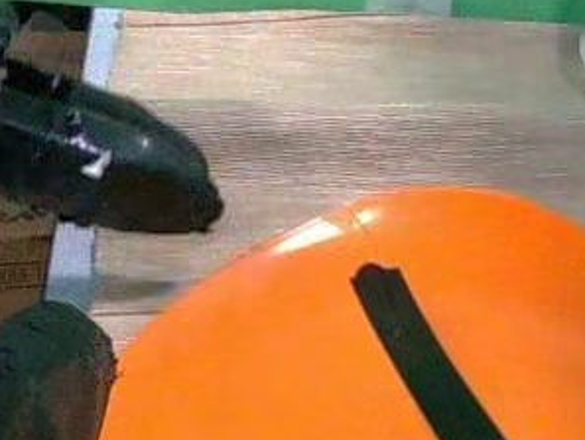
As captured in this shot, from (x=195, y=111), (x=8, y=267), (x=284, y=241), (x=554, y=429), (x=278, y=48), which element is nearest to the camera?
(x=554, y=429)

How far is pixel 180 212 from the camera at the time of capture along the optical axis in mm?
221

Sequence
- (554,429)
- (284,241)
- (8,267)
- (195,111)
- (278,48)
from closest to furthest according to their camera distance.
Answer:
1. (554,429)
2. (284,241)
3. (195,111)
4. (278,48)
5. (8,267)

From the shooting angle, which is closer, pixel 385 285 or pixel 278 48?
pixel 385 285

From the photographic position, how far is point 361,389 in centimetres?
20.9

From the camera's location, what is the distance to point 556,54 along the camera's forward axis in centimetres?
38.3

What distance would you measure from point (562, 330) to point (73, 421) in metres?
0.17

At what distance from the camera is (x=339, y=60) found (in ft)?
1.20

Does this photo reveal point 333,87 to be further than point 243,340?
Yes

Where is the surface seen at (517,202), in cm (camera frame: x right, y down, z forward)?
(7.2, -0.5, 25.3)

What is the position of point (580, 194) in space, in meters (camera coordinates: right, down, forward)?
(0.104, -0.009, 0.285)

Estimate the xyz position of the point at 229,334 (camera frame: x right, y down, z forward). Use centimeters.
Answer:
(-1.7, 3.2, 21.7)

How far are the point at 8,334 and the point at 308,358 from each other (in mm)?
138

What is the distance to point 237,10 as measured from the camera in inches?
16.15

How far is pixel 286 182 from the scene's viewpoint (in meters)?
0.28

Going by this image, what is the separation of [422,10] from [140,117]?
0.23 metres

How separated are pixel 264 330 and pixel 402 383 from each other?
0.134ft

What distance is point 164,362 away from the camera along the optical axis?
0.21 metres

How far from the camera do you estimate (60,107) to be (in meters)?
0.21

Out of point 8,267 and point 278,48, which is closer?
point 278,48

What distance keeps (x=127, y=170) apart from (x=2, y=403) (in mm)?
139

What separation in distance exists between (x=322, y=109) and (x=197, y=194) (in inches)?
3.80

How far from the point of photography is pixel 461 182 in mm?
287
